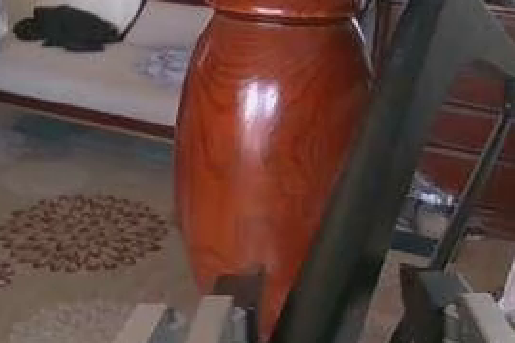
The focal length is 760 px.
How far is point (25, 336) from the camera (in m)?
2.093
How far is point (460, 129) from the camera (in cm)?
294.0
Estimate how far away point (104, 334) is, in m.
2.135
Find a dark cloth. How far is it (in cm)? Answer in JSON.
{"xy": [62, 25], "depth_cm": 363.2}
